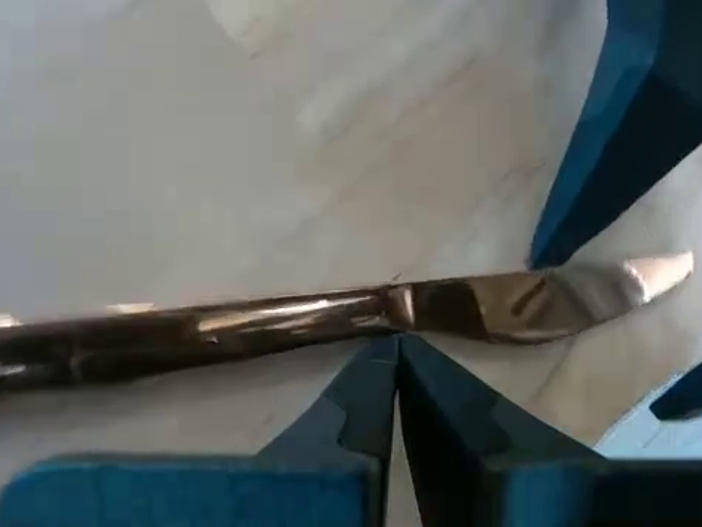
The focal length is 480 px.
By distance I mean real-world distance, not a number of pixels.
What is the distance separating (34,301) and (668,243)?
18.0cm

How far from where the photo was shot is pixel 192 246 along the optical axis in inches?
4.09

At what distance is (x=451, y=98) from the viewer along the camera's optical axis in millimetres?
125

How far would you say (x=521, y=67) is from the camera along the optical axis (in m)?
0.137

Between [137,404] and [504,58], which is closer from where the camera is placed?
[137,404]

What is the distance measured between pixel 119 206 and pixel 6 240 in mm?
21

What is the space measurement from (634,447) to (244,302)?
12.6 centimetres

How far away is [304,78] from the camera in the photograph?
0.110 m

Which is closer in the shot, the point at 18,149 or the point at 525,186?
the point at 18,149

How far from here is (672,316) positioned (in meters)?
0.161

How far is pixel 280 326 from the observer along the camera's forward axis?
106 millimetres

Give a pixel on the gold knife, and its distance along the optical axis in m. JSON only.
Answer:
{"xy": [241, 326], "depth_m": 0.105}

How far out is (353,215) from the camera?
0.369 feet

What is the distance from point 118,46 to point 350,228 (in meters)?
0.063

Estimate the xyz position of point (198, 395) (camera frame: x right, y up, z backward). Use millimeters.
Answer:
(-33, -29, -104)

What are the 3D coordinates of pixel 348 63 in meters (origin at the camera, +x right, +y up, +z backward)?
(-0.001, 0.047, -0.114)

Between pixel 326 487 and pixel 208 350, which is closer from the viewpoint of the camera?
pixel 326 487

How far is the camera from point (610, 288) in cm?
14.3
